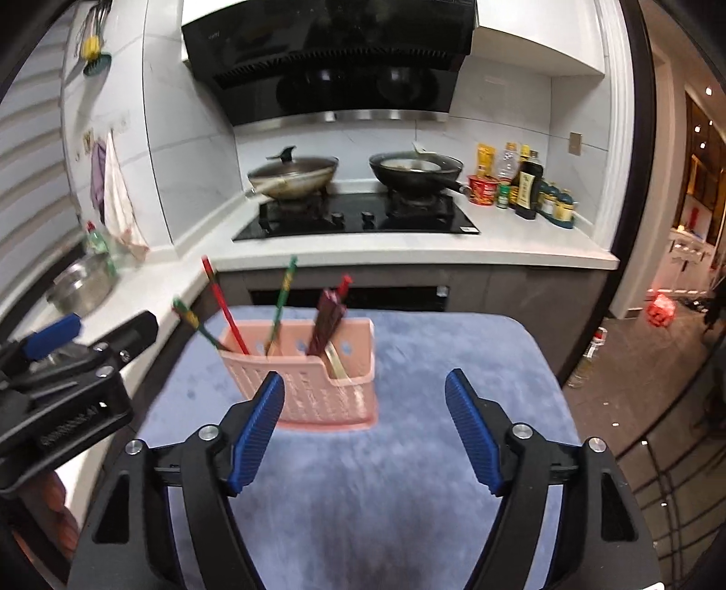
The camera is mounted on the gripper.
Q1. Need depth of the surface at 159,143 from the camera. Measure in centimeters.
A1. 54.7 cm

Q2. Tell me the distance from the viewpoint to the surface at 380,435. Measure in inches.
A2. 13.9 in

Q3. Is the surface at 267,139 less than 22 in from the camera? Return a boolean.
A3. false

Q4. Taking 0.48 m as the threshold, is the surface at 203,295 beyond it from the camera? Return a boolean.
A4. true

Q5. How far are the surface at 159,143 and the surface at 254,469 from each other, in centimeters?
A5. 89.8 cm

